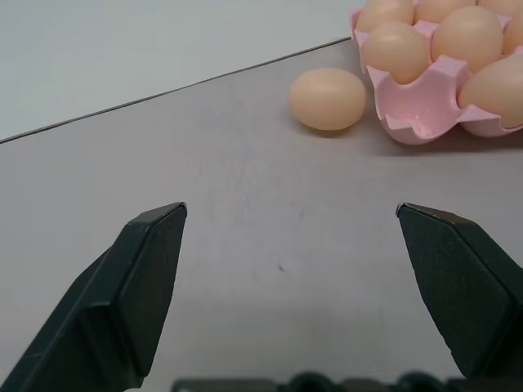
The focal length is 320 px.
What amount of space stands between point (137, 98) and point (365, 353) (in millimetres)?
228

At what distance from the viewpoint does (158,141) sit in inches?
8.56

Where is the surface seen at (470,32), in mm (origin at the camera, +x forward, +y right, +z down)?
(194, 127, -101)

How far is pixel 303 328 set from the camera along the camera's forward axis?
13.9 centimetres

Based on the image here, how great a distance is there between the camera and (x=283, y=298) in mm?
149

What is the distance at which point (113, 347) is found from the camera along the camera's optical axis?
63 millimetres

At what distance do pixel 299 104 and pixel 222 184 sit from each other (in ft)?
0.222

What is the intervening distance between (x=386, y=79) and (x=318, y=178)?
0.244 ft

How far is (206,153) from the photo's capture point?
0.685 ft

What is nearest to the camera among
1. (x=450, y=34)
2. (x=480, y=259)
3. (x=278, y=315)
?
(x=480, y=259)

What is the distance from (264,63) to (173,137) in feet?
0.348

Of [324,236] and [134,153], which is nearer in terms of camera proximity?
[324,236]

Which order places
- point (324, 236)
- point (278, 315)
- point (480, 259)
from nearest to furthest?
point (480, 259)
point (278, 315)
point (324, 236)

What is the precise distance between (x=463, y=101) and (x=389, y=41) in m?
0.057

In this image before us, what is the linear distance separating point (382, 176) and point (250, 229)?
8.4 cm

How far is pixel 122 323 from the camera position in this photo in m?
0.061

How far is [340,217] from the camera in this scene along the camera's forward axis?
0.174 metres

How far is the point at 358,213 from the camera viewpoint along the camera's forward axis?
176 millimetres

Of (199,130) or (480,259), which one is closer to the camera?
(480,259)

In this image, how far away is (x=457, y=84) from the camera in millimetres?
192

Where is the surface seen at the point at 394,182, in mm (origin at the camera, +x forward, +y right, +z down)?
(187, 77, -9)

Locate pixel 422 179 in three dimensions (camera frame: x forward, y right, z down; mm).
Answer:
(187, 93, -10)

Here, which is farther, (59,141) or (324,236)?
(59,141)
